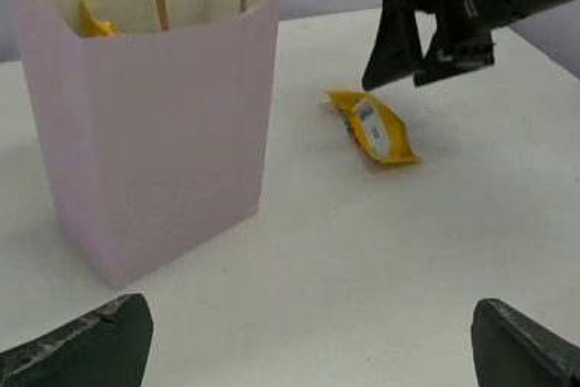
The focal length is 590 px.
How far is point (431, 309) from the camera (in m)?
0.503
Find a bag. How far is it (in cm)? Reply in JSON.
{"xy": [148, 53], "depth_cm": 34.4}
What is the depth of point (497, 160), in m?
0.664
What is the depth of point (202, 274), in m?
0.482
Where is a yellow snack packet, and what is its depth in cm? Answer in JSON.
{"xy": [375, 128], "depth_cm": 61.5}
